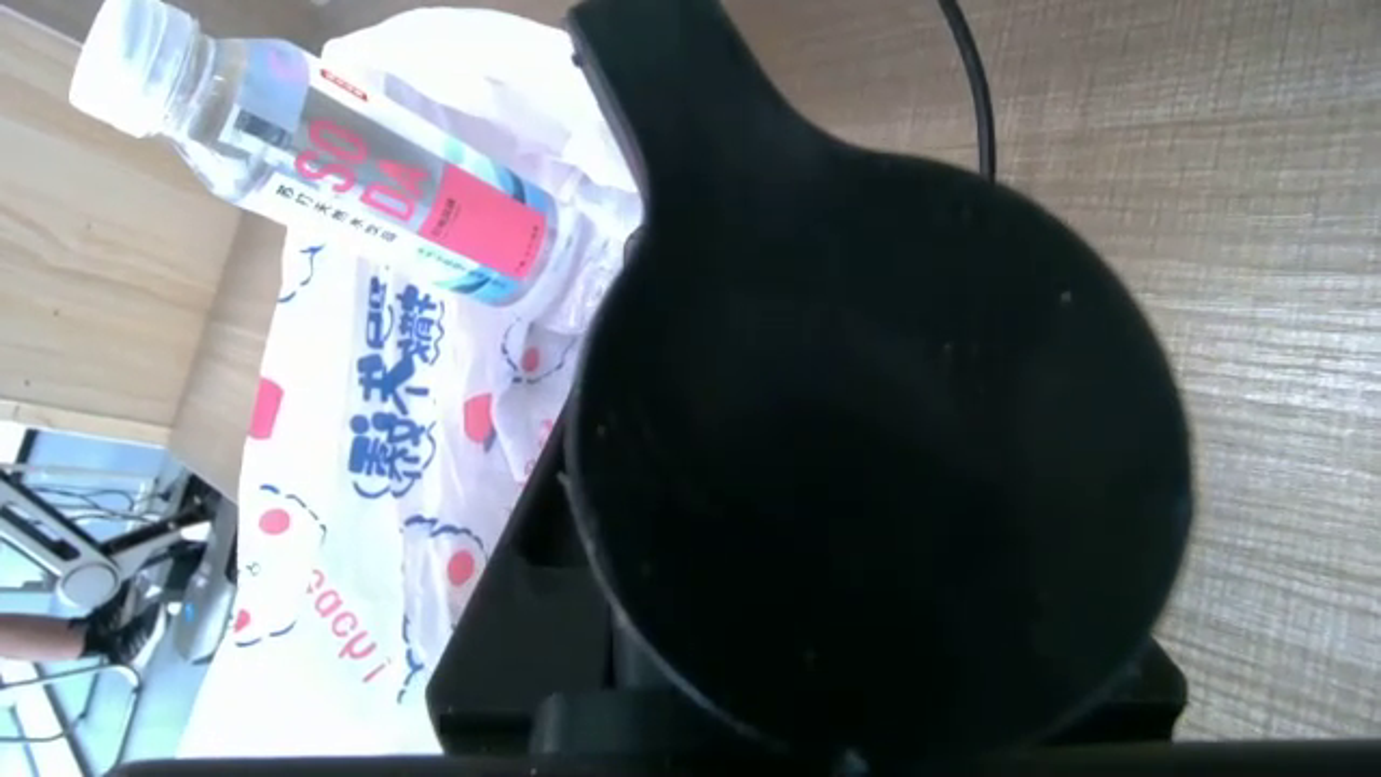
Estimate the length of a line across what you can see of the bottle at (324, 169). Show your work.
Physical span: about 5.8 cm
Opposite edges: (303, 224), (362, 74)
Span in the image = sqrt((362 - 303)^2 + (224 - 74)^2) = 161 px
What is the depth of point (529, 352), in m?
0.347
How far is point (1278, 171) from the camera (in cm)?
18.1
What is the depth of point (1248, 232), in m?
0.181
